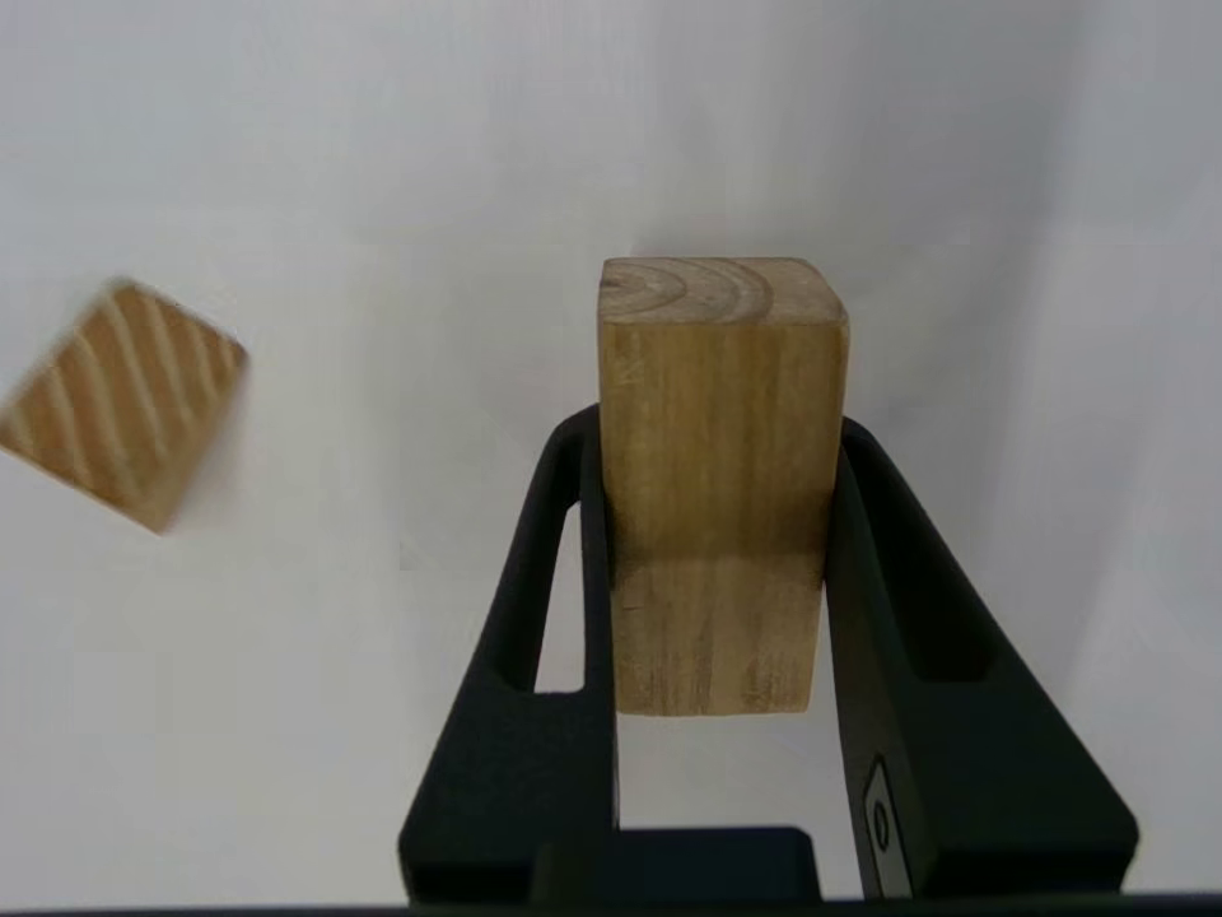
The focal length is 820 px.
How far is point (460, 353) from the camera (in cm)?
14.8
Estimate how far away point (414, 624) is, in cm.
17.7
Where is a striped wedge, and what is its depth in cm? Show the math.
Location: (116, 404)
Edges: (73, 486), (174, 302)
Size in pixels = sqrt((174 - 73)**2 + (486 - 302)**2) = 210 px
Physical size ~ 3.6 cm
Distance = focal length * physical size / size in pixels = 820 * 3.6 / 210 = 14.1 cm
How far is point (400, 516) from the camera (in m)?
0.164
